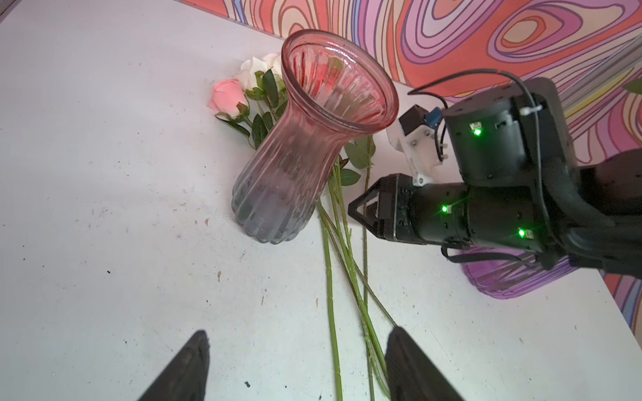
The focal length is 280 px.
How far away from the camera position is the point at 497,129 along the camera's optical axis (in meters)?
0.209

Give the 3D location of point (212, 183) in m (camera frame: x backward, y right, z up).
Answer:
(-0.360, -0.144, 0.022)

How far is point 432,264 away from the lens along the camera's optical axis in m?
0.462

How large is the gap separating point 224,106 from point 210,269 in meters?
0.212

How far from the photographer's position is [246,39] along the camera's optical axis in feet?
1.719

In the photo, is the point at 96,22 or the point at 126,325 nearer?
the point at 126,325

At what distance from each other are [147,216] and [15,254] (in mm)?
114

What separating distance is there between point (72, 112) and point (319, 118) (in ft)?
1.114

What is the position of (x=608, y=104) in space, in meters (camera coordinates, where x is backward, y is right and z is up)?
(-0.732, 0.689, 0.219)

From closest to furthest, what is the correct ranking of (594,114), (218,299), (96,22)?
(218,299)
(96,22)
(594,114)

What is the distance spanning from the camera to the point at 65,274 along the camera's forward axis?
25.1 cm

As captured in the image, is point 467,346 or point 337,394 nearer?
point 337,394

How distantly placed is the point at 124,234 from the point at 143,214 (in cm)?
2.8

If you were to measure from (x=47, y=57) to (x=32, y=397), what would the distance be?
37.4 centimetres

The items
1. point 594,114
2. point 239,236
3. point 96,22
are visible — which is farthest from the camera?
point 594,114

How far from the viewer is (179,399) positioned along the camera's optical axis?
0.222ft

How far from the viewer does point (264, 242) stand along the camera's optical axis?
33.8 centimetres

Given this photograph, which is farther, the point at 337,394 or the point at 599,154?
the point at 599,154

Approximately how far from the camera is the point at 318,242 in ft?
1.280

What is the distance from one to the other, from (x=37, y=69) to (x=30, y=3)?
0.129 m

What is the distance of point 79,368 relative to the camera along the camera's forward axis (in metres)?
0.230

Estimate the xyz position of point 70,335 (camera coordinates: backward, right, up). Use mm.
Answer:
(-236, -225, -113)

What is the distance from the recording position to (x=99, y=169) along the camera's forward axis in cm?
30.4
